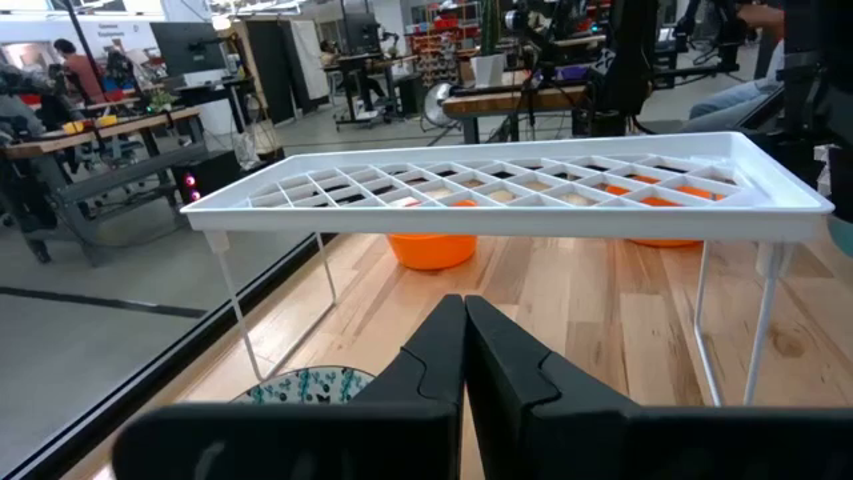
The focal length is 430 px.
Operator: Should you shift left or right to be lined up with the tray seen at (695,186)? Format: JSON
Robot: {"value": "right"}
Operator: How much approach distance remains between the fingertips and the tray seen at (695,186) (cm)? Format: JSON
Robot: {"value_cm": 11.2}
